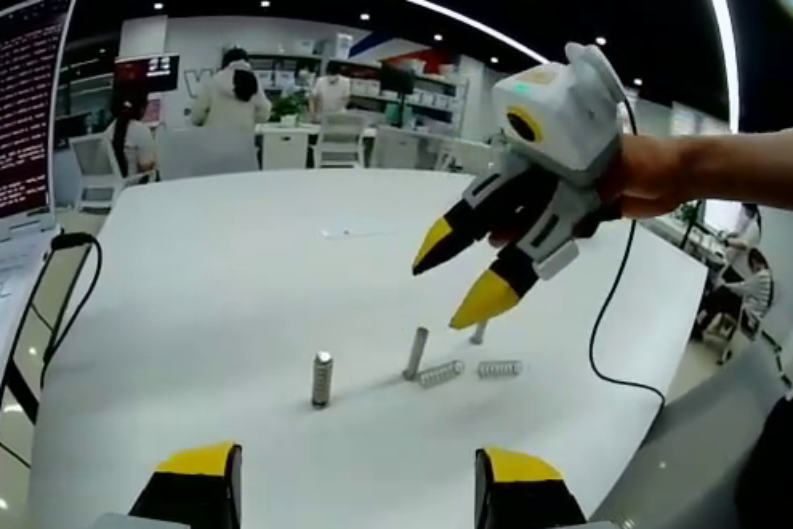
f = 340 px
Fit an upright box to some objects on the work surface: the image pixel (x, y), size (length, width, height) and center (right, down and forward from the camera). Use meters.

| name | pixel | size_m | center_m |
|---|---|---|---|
| metal spring | [322, 361] | [0.013, 0.008, 0.058] | [-0.061, 0.100, 0.264] |

